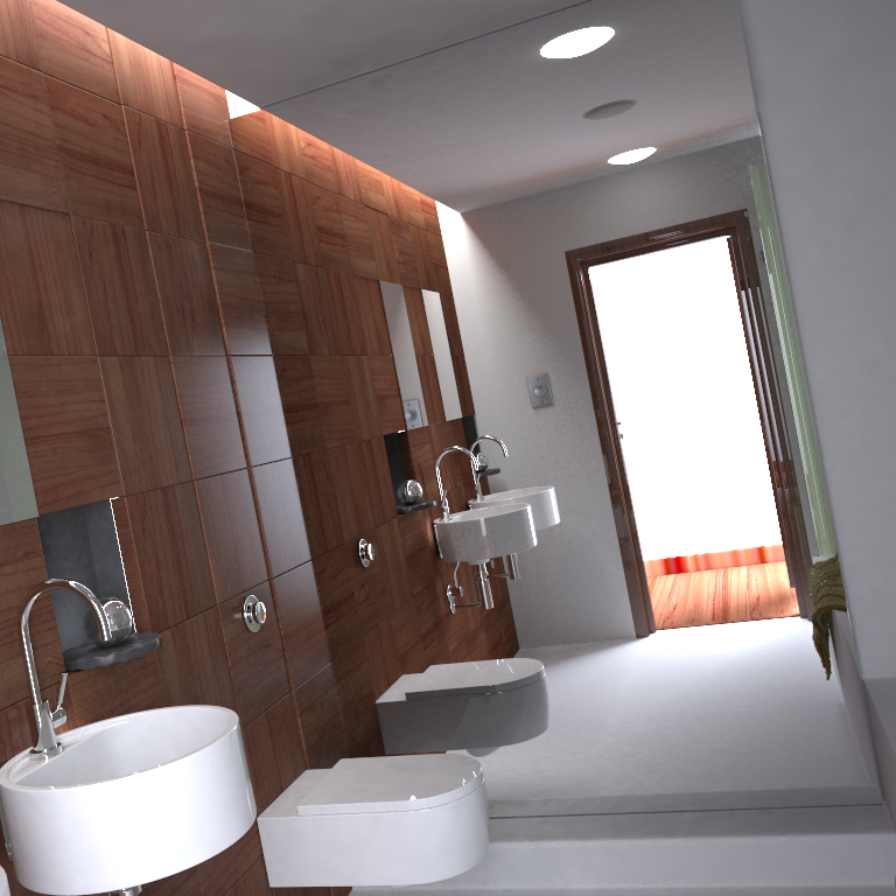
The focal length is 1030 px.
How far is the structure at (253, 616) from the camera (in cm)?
273.6
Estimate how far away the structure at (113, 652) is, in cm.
215.1
